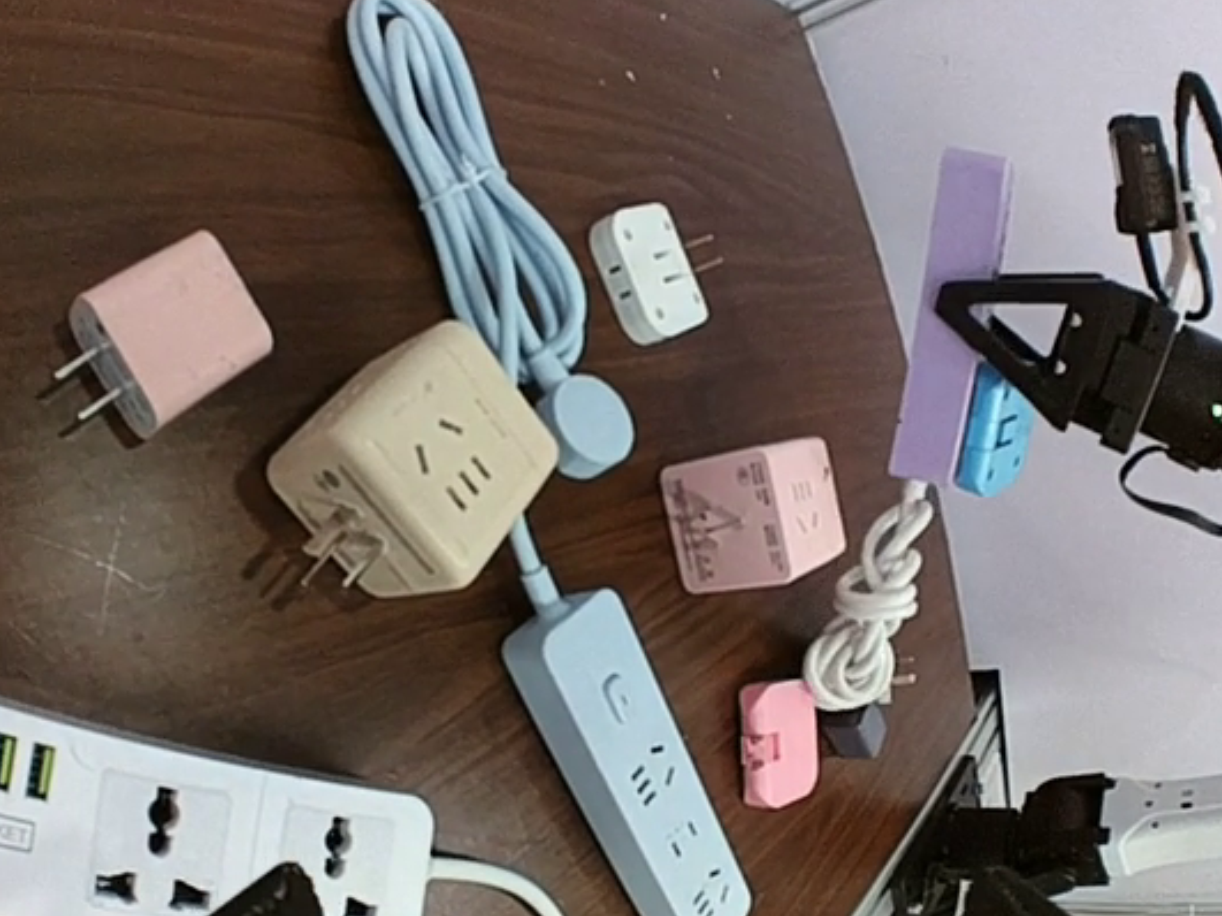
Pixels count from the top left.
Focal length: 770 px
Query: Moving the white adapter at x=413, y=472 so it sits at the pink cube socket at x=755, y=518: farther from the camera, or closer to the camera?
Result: farther
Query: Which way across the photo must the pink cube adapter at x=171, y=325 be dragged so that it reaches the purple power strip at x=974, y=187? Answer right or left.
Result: right
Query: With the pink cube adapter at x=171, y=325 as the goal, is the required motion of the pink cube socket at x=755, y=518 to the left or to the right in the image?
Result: left
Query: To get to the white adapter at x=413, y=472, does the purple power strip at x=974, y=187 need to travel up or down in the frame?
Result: down
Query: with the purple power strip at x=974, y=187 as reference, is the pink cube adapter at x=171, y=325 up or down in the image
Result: down
